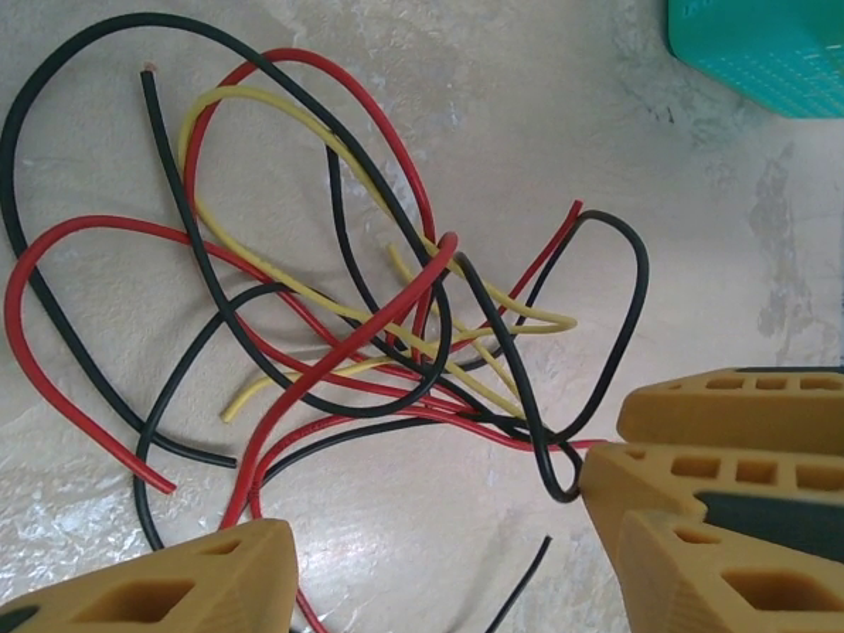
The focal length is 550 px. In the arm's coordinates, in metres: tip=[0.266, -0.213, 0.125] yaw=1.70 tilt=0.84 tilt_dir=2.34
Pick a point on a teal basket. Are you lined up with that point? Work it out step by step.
Teal basket: pixel (807, 57)
Spot straight below the gripper: (223, 442)
Gap right in the image ~ 0.273 m
Gap up in the image ~ 0.184 m
Image right, in the arm's axes = (cos(yaw), sin(yaw)) = (cos(1.70), sin(1.70)) = (-0.129, 0.992)
Image up, in the arm's axes = (-sin(yaw), cos(yaw)) = (-0.992, -0.129)
Move = gap right * image right + gap up * image up = 0.273 * (-0.129, 0.992) + 0.184 * (-0.992, -0.129) = (-0.218, 0.247) m
New position = tip + move = (0.266, -0.213) + (-0.218, 0.247) = (0.048, 0.034) m
Length of the move = sqrt((-0.218)**2 + 0.247**2) = 0.329 m
Lined up (within 0.02 m)? 0.329 >= 0.02, so no
